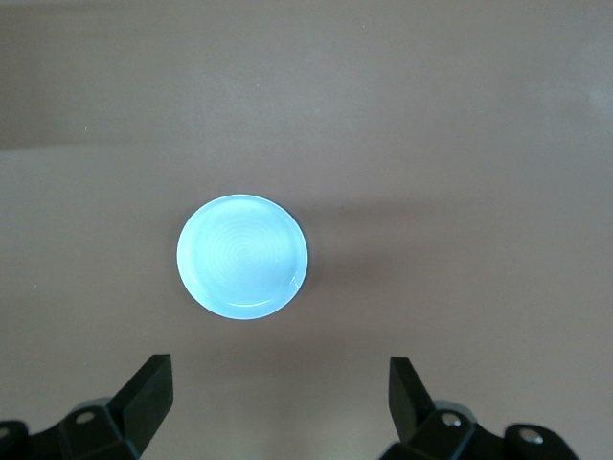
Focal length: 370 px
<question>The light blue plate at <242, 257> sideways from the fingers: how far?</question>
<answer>8.2 centimetres to the left</answer>
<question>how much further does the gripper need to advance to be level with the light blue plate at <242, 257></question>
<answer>38.0 centimetres</answer>
